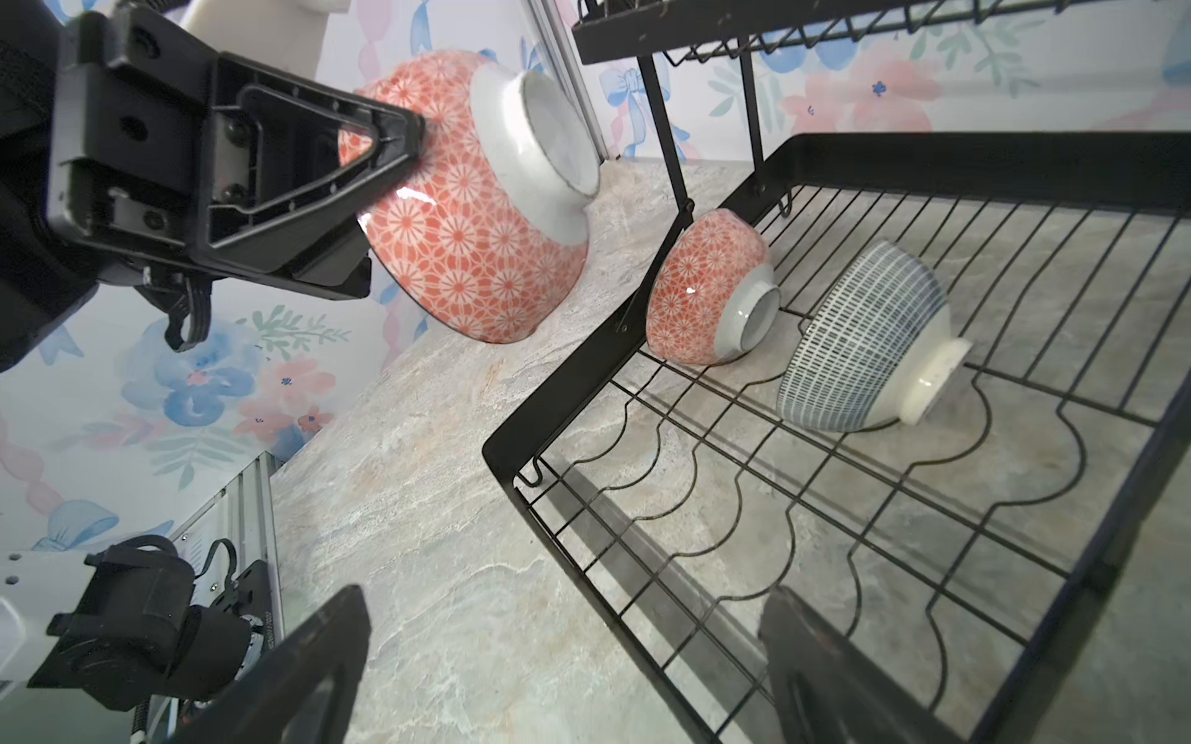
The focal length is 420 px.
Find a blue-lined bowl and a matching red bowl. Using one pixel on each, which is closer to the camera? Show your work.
Blue-lined bowl: at (864, 335), depth ≈ 21.4 cm
Matching red bowl: at (703, 290), depth ≈ 28.3 cm
Comparison: 21.4 < 28.3
Closer: blue-lined bowl
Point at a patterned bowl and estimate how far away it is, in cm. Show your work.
Location: (470, 219)
Edges: (378, 201), (597, 192)
Size in pixels = √((597 − 378)² + (201 − 192)²) = 219 px
Physical size ≈ 7.9 cm
Depth = focal length × physical size / size in pixels = 420 × 7.9 / 219 = 15.2 cm
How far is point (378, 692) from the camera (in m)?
0.326
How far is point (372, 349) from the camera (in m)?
0.669
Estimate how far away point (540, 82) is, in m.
0.156
